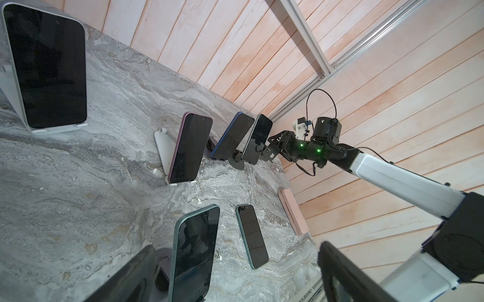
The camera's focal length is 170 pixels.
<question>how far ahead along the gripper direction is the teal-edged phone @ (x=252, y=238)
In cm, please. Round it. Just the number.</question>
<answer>25</answer>
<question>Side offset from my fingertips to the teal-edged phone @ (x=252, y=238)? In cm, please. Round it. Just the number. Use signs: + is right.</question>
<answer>5</answer>
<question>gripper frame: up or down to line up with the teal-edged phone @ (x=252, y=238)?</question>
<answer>down</answer>
